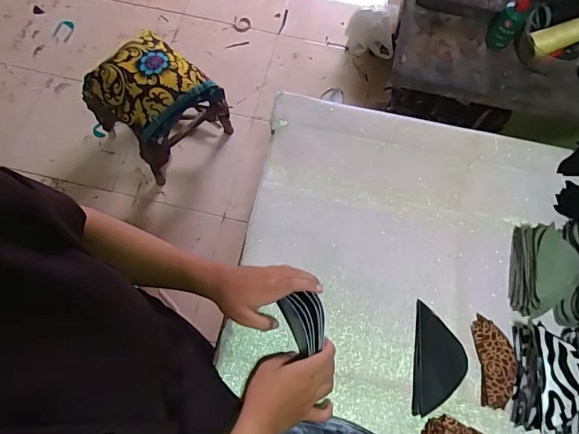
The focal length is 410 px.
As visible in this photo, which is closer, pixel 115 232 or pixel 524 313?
pixel 115 232

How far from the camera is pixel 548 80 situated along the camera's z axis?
0.75 metres

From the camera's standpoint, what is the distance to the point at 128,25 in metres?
1.72

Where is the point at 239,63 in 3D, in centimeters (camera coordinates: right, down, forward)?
(-20.8, -64.0, 171.5)

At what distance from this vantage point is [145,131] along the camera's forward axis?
1.17 meters

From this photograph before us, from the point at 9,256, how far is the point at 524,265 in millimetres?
617

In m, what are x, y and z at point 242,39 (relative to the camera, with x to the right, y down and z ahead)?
(-0.196, -0.739, 1.711)

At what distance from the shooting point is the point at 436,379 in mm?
556

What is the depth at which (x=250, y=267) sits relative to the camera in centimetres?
59.2

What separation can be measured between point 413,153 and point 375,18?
41.35 inches

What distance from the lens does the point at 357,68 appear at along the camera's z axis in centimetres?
168.9

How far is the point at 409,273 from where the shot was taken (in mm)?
617

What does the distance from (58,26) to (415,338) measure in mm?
1871

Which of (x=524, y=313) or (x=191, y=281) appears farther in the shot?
(x=524, y=313)

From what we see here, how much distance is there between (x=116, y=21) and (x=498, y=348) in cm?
183.9

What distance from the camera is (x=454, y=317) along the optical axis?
59.3 centimetres

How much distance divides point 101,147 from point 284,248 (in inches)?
45.75

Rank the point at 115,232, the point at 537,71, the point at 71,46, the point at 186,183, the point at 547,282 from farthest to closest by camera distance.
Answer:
the point at 71,46
the point at 186,183
the point at 537,71
the point at 547,282
the point at 115,232

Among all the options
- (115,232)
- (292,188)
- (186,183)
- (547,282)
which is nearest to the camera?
(115,232)

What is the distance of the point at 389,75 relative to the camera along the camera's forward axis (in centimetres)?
162.0

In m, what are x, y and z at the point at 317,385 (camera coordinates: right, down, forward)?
(0.034, 0.208, 0.508)

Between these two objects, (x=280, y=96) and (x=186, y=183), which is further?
(x=186, y=183)

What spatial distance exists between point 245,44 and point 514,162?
1.32m
